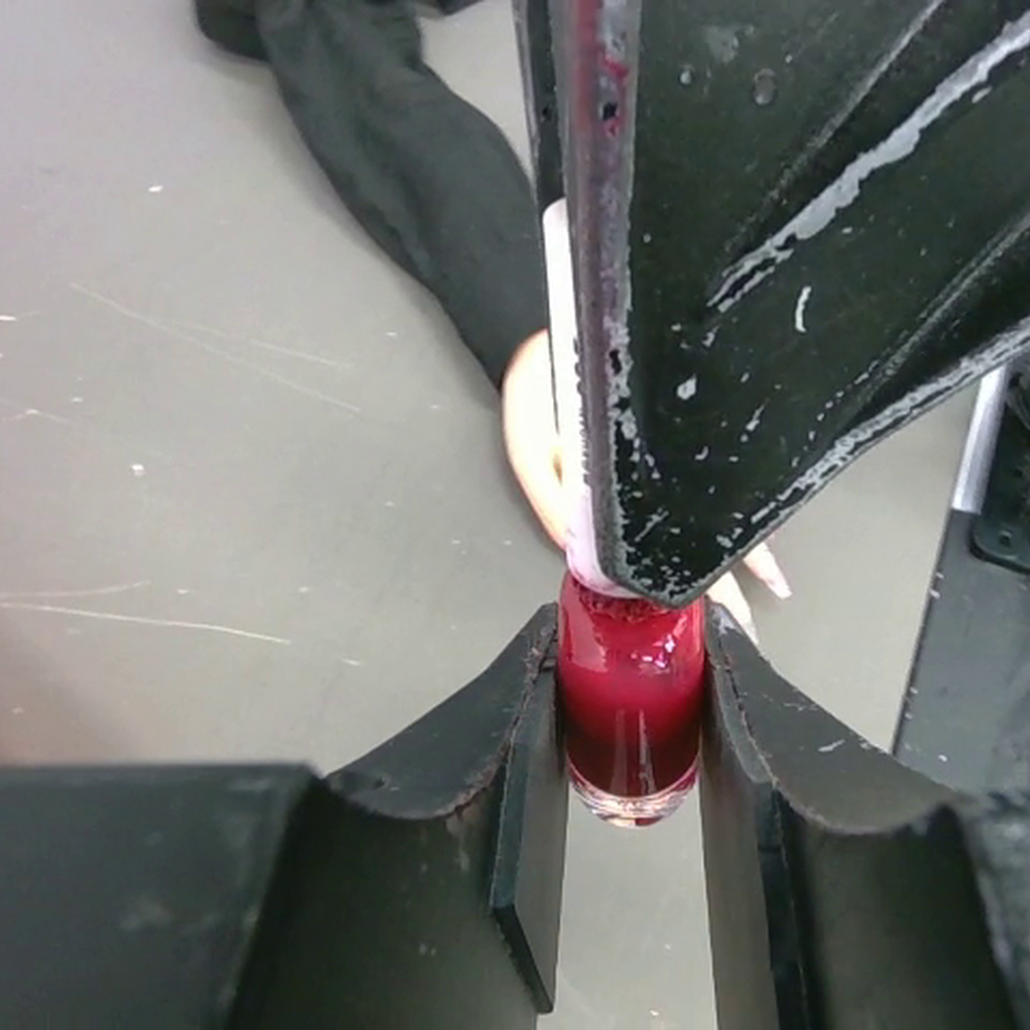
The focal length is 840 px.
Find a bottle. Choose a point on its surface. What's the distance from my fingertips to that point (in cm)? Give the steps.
Where the fingertips would meet: at (634, 624), depth ≈ 14.9 cm
Bottle: at (629, 655), depth ≈ 10.1 cm
Forward = object depth − fingertip depth = 10.1 − 14.9 = -4.8 cm
Right of the fingertips ≈ -0.1 cm
Down from the fingertips ≈ -0.2 cm
Straight-line distance = √(forward² + right² + down²) = √((-4.8)² + (-0.1)² + (-0.2)²) = 4.8 cm
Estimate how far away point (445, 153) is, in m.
0.437
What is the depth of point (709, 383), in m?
0.077
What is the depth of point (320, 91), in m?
0.472
